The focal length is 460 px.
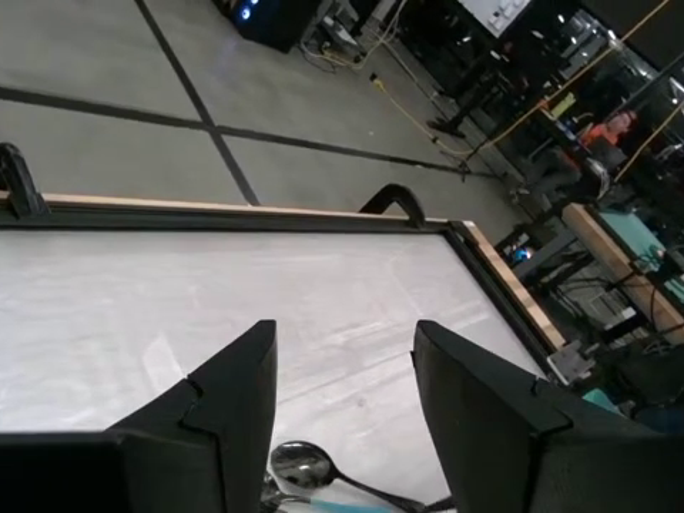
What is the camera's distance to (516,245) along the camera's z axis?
2.757m

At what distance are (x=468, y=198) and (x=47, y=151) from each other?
3.234 metres

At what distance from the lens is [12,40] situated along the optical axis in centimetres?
175.5

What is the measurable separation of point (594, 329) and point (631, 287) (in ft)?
4.032

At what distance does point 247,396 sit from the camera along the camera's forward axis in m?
0.071

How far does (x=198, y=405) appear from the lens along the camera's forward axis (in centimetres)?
6.4

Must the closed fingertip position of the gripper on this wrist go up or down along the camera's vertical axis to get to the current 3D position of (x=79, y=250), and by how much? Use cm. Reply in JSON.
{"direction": "up", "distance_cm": 2.6}

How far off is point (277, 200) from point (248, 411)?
2.173m

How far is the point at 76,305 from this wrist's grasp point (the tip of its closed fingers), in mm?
312

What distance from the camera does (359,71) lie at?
4478 mm

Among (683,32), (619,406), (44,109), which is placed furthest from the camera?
(683,32)

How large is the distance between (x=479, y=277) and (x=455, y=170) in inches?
142.62

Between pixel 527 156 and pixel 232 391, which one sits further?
pixel 527 156

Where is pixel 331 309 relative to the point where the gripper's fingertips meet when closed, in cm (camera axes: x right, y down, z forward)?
(-1.5, 4.2, 42.9)

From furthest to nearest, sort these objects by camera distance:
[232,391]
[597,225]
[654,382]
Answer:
1. [597,225]
2. [654,382]
3. [232,391]

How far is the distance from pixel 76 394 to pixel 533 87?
448.4cm

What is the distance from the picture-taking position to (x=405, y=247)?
0.762 m

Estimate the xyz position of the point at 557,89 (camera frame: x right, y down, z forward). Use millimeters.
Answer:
(1768, -1380, 3953)

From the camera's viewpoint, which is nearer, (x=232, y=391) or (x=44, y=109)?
(x=232, y=391)

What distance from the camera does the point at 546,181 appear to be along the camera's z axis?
4.326 m

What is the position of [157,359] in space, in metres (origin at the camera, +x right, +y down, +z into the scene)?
(-0.148, 0.083, 0.358)

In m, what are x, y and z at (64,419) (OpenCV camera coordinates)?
(-0.183, 0.108, 0.287)

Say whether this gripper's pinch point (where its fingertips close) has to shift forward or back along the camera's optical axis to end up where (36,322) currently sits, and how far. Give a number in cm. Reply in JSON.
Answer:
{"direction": "forward", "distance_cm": 20.5}

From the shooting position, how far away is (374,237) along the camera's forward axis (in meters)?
0.716

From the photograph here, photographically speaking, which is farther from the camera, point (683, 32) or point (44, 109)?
point (683, 32)

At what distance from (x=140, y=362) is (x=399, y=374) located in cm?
30.2

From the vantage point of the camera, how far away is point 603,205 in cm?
235.9
